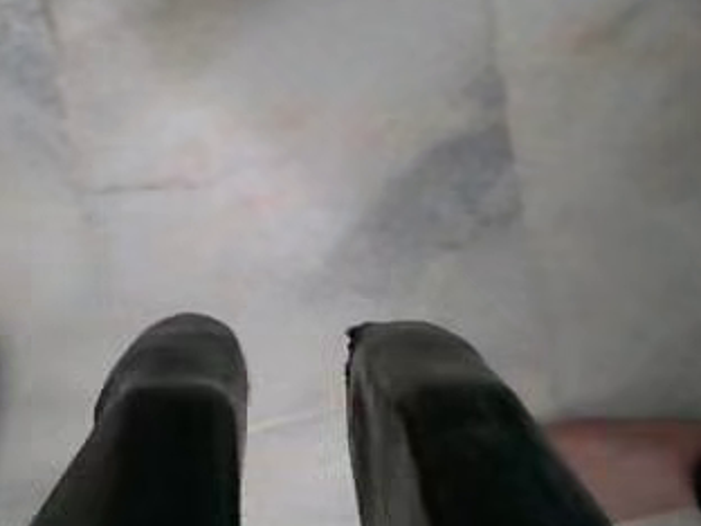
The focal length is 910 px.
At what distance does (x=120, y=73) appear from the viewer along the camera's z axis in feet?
2.033

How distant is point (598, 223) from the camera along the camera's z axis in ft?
2.370

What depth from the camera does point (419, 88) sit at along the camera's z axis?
678 mm

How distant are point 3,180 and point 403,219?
28.8 cm

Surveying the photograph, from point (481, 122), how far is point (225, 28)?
20.2 cm

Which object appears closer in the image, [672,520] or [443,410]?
[443,410]

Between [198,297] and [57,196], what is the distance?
12.2 centimetres

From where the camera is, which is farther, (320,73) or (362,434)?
(320,73)

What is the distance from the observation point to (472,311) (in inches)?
27.51

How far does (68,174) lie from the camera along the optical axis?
61.4cm

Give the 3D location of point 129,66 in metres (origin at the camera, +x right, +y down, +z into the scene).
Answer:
(-0.155, -0.137, 0.621)

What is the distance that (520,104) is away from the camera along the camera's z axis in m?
0.699

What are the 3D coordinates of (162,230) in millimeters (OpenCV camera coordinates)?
(-134, -23, 633)

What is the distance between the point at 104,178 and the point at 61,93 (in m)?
0.065

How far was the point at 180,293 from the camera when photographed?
63.9 centimetres

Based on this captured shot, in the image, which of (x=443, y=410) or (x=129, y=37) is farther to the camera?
(x=129, y=37)

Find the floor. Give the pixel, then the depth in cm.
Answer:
(270,7), 64.5 cm

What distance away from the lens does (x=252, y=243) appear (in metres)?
0.651
